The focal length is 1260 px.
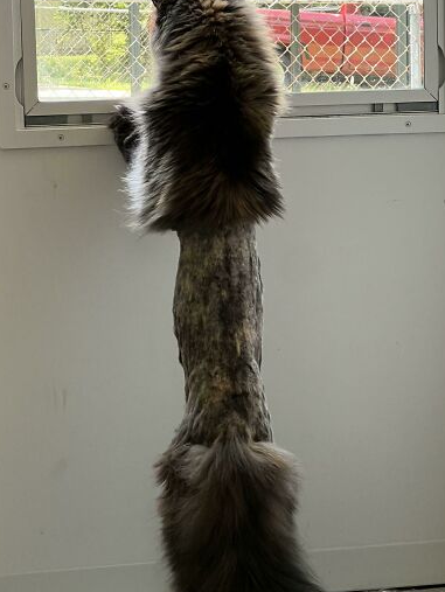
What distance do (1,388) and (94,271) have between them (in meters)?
0.30

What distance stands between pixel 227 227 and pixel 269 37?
0.37m

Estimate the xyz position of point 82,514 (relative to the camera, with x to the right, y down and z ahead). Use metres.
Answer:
(-0.29, 0.45, 2.62)

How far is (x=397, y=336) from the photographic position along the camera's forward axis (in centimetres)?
270

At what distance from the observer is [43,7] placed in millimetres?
2537

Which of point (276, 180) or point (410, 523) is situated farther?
point (410, 523)

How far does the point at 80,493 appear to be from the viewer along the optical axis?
261cm

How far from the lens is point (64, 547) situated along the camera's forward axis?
2.61m

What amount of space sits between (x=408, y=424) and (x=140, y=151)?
888 millimetres

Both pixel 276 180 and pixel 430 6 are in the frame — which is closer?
pixel 276 180

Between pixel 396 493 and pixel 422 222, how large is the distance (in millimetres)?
591

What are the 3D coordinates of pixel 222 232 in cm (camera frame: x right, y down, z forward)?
(0, -11, 220)

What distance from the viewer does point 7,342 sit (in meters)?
2.56

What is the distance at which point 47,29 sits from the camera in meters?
2.54

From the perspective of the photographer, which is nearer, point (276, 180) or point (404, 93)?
point (276, 180)

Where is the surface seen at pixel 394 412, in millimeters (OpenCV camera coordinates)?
(372, 253, 2712)

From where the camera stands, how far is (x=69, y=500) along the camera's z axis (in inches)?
103

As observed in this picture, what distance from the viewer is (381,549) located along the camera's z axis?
2.73m

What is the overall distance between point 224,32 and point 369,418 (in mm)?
929

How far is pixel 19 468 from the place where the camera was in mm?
2584

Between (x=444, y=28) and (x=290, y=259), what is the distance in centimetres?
60
